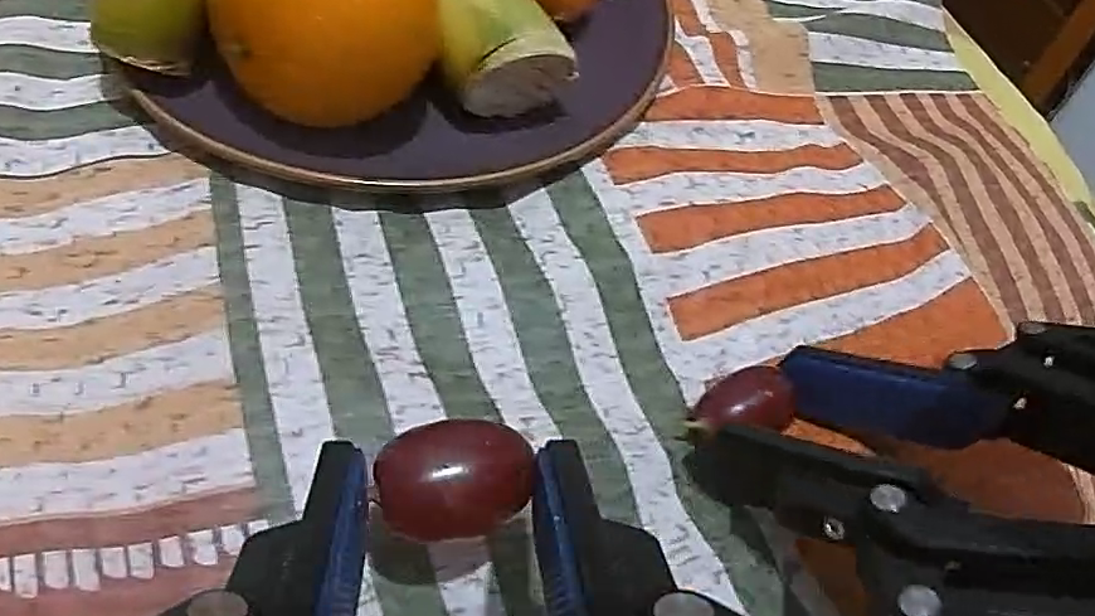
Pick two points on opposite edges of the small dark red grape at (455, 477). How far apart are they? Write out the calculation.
Physical size ≈ 2.0 cm
Endpoints: (448, 421), (463, 537)
Size in the image = √((463 − 448)² + (537 − 421)²) = 117 px
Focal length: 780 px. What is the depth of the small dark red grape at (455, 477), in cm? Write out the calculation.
Distance from the camera = focal length × physical size / size in the image = 780 × 2.0 / 117 = 13.3 cm
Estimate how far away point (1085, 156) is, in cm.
98.3
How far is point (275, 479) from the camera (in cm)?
15.3
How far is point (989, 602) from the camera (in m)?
0.093
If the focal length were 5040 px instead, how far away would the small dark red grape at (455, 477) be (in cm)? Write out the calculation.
Distance from the camera = focal length × physical size / size in the image = 5040 × 2.0 / 117 = 86.2 cm
